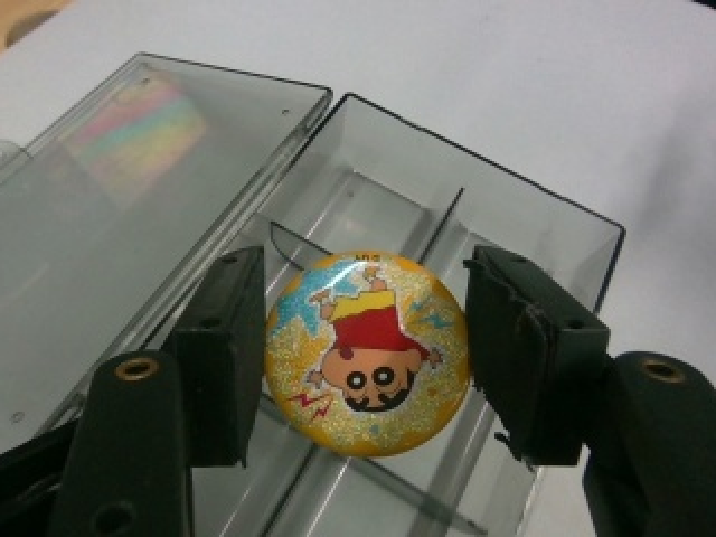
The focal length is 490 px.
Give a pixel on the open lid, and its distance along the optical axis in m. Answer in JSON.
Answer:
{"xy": [74, 236], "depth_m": 0.205}

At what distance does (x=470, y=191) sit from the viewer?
212mm

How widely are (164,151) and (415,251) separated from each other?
0.131m

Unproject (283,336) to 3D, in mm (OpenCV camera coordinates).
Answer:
(-14, 13, 91)

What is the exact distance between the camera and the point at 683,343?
0.733 ft

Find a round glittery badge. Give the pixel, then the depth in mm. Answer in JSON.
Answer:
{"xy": [368, 350], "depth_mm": 90}

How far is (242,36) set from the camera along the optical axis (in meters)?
0.276

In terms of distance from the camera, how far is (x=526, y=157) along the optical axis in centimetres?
26.2

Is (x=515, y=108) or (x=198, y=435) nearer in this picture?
(x=198, y=435)

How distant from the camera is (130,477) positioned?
0.158ft

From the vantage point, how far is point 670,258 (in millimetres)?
244

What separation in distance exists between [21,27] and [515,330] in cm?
32.1

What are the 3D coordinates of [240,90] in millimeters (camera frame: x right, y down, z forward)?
(-64, -96, 257)

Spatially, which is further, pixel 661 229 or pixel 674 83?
pixel 674 83

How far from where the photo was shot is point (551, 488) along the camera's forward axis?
18.7 cm

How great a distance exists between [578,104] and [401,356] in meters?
0.254

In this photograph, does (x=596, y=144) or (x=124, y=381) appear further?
(x=596, y=144)

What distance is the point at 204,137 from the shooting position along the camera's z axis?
0.239 metres

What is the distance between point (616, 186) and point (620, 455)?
8.96 inches
